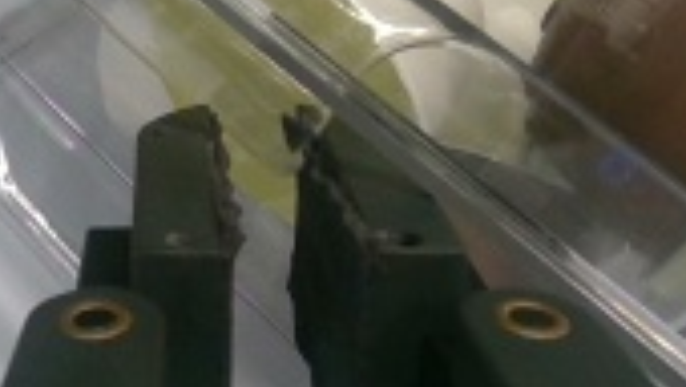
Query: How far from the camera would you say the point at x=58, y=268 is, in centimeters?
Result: 18
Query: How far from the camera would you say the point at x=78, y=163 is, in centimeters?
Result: 19
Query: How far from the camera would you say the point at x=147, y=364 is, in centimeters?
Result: 7
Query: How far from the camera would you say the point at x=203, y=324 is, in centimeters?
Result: 8
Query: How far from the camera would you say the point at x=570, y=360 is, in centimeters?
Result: 7
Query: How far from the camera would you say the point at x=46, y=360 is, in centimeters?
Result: 6
